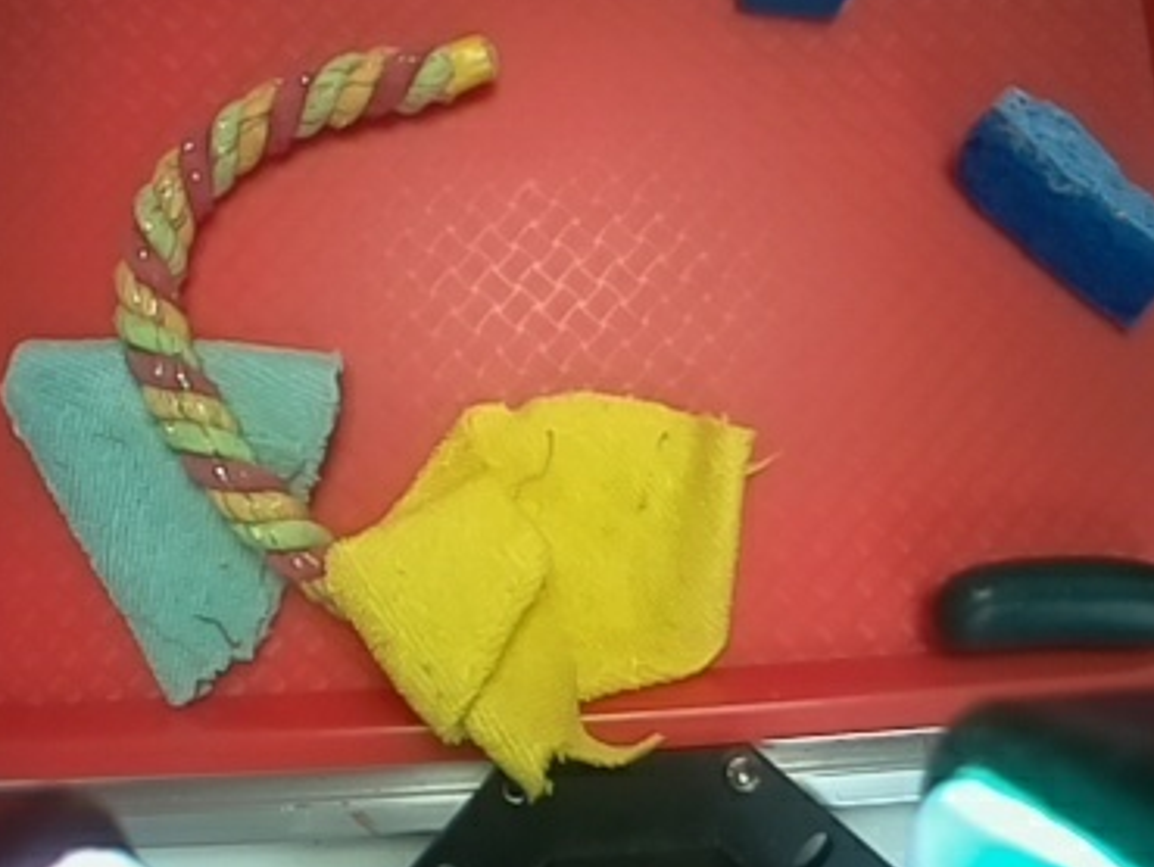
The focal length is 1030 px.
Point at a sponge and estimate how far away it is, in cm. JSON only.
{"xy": [1077, 207], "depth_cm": 25.4}
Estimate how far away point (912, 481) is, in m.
0.273
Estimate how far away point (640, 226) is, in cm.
27.5
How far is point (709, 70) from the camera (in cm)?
27.8
